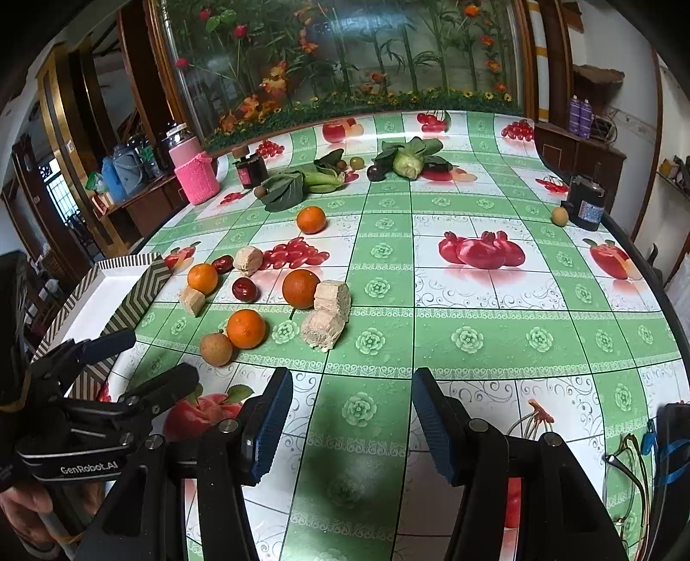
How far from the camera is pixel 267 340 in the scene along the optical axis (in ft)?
0.66

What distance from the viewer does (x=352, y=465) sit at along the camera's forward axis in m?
0.13

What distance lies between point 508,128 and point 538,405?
54.9cm

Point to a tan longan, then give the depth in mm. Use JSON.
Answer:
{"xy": [216, 348], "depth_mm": 178}

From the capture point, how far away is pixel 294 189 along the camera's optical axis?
351mm

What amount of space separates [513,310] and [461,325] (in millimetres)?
48

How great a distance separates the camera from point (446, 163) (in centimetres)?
34.6

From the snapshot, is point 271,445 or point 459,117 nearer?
point 271,445

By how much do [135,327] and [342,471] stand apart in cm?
29.0

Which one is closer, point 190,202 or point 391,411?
point 391,411

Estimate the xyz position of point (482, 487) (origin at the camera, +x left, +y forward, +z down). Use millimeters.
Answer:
(-33, 48, 44)

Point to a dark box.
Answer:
(587, 203)

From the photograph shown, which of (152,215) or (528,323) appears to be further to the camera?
(152,215)

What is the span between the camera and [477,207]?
28.2 centimetres

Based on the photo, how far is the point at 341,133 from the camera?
490 mm

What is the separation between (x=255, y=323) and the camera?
0.19 metres

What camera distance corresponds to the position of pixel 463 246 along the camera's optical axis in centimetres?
23.7

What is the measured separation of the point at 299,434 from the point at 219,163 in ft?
2.33

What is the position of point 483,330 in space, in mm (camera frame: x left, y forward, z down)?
(-97, 172, 17)
